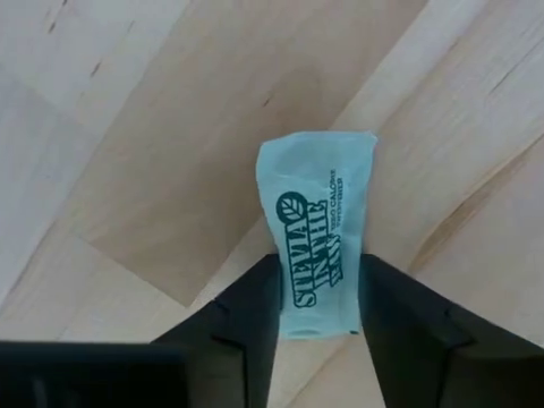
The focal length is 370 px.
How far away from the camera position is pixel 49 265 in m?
0.099

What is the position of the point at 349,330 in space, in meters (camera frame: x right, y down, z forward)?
(0.021, 0.035, 0.101)

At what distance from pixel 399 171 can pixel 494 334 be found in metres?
0.043

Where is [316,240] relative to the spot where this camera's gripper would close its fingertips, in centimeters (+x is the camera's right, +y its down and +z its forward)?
(0.0, -1.1, -1.7)

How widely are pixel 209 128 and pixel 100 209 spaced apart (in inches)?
1.40

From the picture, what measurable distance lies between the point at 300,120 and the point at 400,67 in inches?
1.02

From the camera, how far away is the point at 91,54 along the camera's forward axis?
85 millimetres

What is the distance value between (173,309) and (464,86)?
94 mm

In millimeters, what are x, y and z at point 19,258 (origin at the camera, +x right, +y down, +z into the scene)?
(-68, 15, 99)

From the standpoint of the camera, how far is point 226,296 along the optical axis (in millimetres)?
76

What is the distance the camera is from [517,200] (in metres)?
0.093

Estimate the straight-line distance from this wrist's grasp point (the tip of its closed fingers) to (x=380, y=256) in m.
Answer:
0.023

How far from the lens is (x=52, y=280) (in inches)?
3.96

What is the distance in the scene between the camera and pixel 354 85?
8.6 centimetres

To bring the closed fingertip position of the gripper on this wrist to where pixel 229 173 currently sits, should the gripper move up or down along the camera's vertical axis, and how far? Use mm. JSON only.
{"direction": "up", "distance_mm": 28}

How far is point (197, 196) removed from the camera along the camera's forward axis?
94mm

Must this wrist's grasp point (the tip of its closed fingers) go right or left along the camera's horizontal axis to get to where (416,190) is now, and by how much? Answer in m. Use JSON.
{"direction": "right", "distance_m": 0.026}

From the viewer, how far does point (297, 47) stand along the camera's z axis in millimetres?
84

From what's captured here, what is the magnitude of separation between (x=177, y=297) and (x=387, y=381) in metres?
0.057

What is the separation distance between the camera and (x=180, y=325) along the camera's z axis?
6.4 centimetres

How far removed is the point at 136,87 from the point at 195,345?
0.061m

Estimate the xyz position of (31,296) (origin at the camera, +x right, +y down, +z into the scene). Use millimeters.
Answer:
(-67, 26, 102)
